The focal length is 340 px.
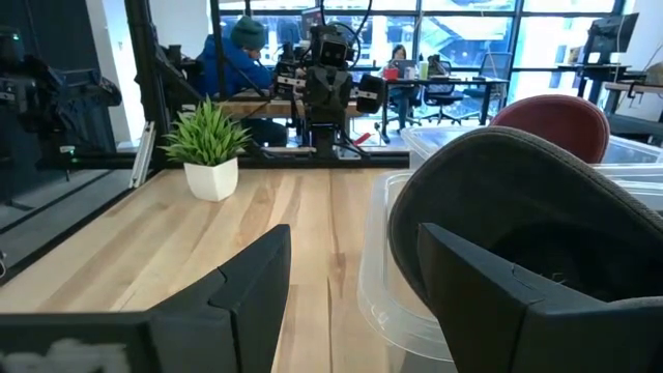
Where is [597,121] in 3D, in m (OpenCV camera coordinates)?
(0.245, -0.060, 0.306)

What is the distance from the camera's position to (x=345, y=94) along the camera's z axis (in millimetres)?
561

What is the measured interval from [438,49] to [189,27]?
10.267 feet

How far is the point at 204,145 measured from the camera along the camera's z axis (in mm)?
561

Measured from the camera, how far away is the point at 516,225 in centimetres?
19.0

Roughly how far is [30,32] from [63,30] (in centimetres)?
29.9

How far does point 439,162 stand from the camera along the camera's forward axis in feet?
0.647

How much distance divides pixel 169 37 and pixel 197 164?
12.511ft

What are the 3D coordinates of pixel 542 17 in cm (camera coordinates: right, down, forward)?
(278.0, -221.9, 436.9)

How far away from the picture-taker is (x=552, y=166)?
0.527ft

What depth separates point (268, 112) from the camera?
1.787 metres

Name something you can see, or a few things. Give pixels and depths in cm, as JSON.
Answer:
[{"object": "dark grey hat", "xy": [518, 197], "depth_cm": 18.3}, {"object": "small potted plant", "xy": [210, 145], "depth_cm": 56.3}]

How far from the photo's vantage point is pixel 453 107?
4.741 metres

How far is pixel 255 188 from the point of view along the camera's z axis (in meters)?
0.654

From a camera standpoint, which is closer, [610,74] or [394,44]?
[610,74]

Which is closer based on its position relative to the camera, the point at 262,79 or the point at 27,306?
the point at 27,306

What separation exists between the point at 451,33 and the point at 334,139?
4480mm

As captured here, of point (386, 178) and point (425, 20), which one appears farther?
point (425, 20)
